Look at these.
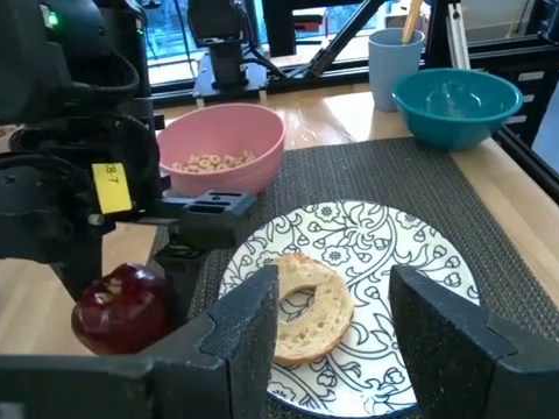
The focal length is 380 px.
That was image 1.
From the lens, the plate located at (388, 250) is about 352 mm away.
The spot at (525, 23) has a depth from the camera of 2915 mm.
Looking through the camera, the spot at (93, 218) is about 206 mm away.
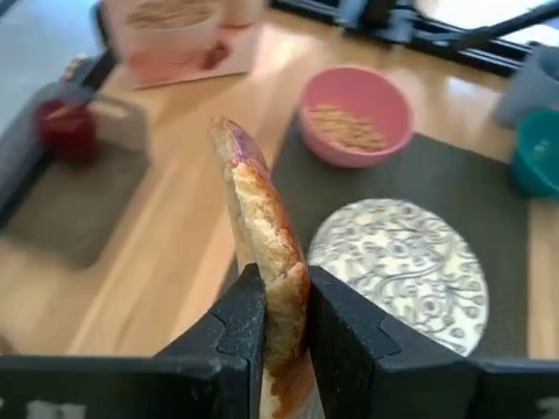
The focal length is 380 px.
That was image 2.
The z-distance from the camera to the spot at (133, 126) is 457 mm.
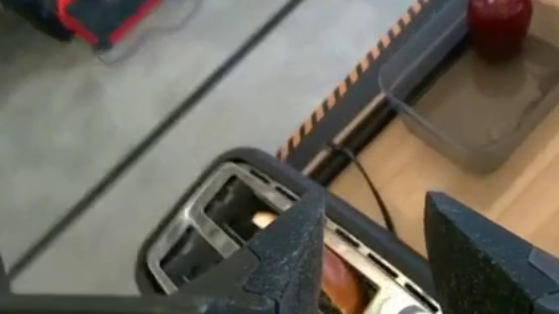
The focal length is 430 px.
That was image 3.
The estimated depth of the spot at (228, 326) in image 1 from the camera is 69 mm.
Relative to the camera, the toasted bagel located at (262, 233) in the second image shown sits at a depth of 99 mm.
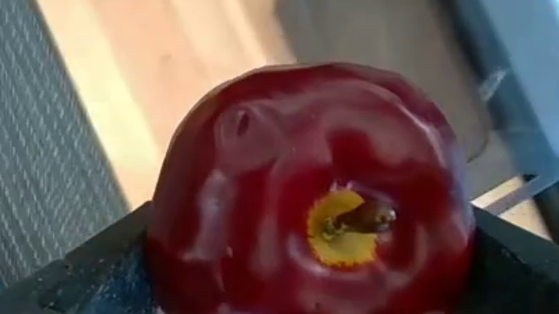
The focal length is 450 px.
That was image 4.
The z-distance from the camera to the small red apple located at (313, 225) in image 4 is 77 mm.
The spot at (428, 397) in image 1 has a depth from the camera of 80 mm.
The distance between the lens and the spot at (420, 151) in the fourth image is 80 mm.
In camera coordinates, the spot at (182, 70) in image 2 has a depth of 549 mm.
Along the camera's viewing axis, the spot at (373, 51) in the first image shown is 526 mm out.
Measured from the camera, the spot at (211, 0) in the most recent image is 306 mm away.
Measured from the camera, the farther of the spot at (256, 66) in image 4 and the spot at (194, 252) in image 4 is the spot at (256, 66) in image 4.
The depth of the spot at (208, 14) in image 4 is 305 mm.
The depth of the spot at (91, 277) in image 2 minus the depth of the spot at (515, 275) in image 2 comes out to -89 mm.
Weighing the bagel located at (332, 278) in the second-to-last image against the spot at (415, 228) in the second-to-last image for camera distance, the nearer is the bagel located at (332, 278) in the second-to-last image.
